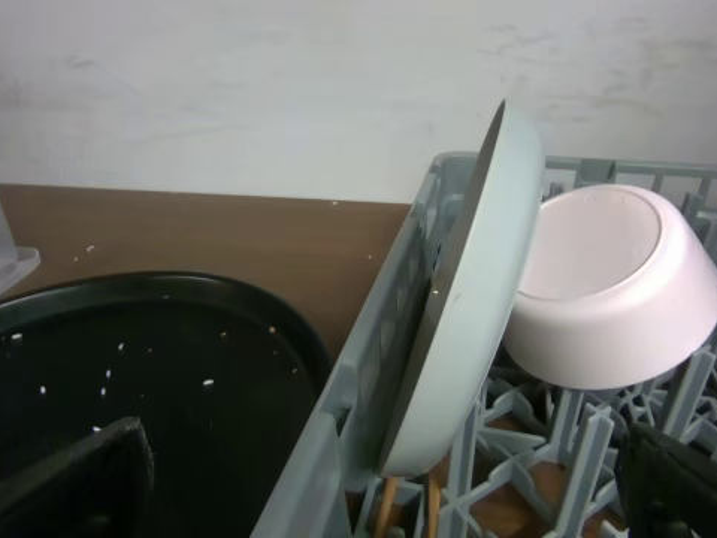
How far from the camera would you say the point at 696,156 is? Measure in cm. Reply in plain English. Answer: It's 53.5cm away.
How far is the point at 227,467 from me, looking through this camera? Measure in cm. Reply in plain English. Answer: That's 29.1cm.
What's the depth to the point at 93,287? Measure in cm. Reply in plain English. Answer: Around 44.8cm.
Is it the case that the point at 150,97 is closer to the camera than the point at 519,487? Answer yes or no. Answer: no
Estimate the camera's range to the point at 687,313. Measure in cm. Reply in plain English. Answer: I'd say 21.9cm.
I want to know how far the point at 67,63 is from the camera. Measure in cm. Reply in plain English. Answer: I'd say 64.9cm.
In three-dimensional space, how far apart are the point at 67,63 and the point at 93,287? Measure in cm. Reply in plain English. Answer: ~38.0cm
